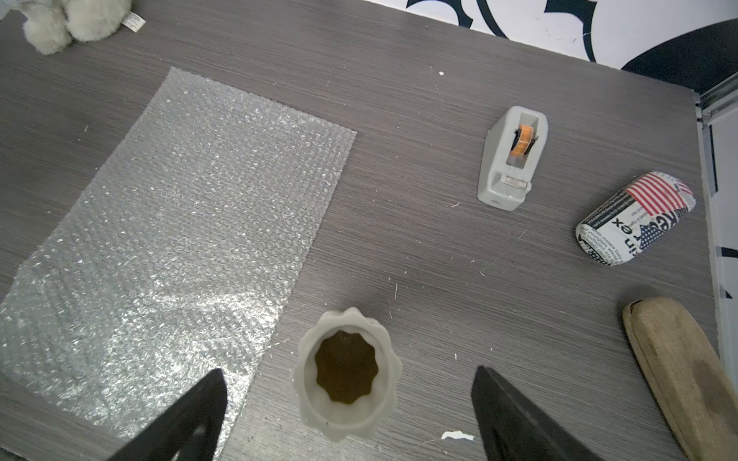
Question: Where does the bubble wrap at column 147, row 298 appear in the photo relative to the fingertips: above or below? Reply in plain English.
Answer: The bubble wrap at column 147, row 298 appears above the fingertips in the photo.

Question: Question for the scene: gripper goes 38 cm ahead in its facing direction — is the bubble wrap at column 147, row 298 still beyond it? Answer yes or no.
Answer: No

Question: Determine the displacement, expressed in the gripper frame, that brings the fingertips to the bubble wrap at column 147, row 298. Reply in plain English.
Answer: In the end effector's own frame, reaching the bubble wrap at column 147, row 298 takes a move of 246 mm left, 111 mm down and 173 mm forward.

